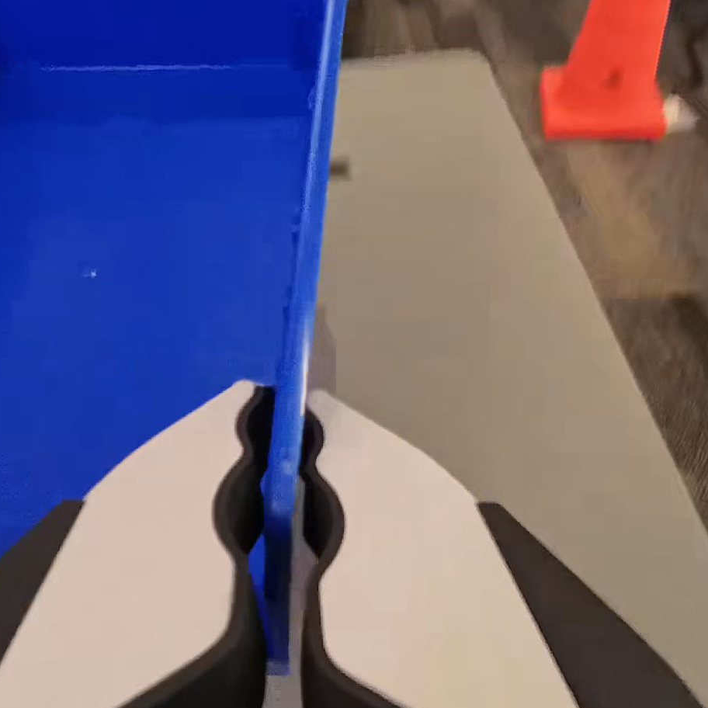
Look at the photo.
Measured from the camera, the farther of the spot at (206, 5) and the spot at (175, 516) is the spot at (206, 5).
Of the spot at (59, 294) and the spot at (514, 590), the camera is farther from the spot at (59, 294).
In this image, the depth of the spot at (433, 366) is roughly 14.2 inches.
Looking through the camera, the spot at (415, 605) is about 2.9 inches away.
